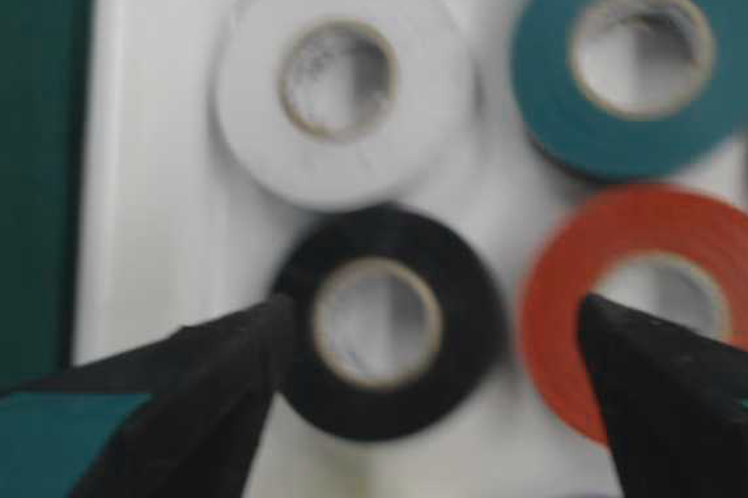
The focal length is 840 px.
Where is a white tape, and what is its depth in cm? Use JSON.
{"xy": [344, 86], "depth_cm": 27.0}
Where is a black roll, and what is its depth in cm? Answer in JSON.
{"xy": [386, 323], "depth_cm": 26.1}
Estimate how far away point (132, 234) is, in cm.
24.9
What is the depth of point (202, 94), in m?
0.27
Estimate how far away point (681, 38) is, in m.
0.24
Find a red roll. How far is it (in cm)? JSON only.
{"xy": [666, 307], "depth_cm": 24.6}
